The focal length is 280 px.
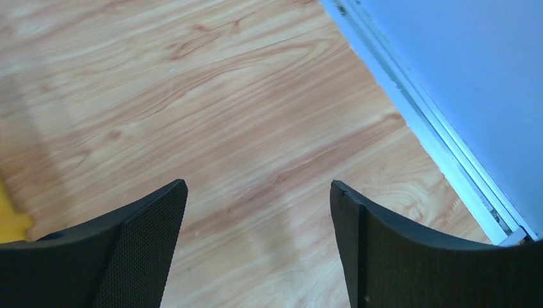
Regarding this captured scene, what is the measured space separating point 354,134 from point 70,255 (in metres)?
0.255

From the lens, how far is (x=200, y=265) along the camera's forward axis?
0.230m

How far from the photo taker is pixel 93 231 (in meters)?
0.080

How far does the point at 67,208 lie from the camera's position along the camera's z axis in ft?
0.765

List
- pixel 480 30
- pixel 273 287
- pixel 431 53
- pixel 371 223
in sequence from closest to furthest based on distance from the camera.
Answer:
pixel 371 223, pixel 273 287, pixel 480 30, pixel 431 53

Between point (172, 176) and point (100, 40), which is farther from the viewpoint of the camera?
point (100, 40)

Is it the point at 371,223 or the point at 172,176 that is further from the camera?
the point at 172,176

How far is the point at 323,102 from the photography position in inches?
11.17

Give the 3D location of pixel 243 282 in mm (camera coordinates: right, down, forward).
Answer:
(-21, 108, 230)

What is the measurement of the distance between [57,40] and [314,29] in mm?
267

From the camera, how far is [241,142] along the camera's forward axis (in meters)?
0.264

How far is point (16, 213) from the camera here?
8.93 inches

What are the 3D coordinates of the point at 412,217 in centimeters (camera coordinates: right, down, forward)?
(13.5, 6.2, 25.9)

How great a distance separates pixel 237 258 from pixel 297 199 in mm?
73

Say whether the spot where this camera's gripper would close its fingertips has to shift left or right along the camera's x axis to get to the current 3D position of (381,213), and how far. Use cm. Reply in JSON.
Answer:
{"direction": "right", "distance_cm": 4.6}

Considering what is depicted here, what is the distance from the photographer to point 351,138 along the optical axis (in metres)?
0.276

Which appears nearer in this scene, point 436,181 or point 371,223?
point 371,223

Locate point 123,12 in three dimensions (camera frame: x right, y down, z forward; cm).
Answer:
(-15.5, -14.9, 29.1)

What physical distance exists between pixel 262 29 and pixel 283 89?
3.01 inches

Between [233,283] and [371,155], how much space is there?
17.4 centimetres

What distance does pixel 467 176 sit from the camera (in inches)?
11.71

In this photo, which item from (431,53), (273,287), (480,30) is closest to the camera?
(273,287)

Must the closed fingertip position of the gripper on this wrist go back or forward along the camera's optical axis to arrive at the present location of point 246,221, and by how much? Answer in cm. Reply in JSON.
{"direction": "forward", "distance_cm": 9.5}

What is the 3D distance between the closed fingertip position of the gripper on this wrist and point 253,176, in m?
0.107

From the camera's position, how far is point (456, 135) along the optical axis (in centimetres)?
31.9

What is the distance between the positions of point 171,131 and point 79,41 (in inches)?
5.42

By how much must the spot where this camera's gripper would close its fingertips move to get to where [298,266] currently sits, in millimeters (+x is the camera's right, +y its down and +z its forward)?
(32, 79, 89)
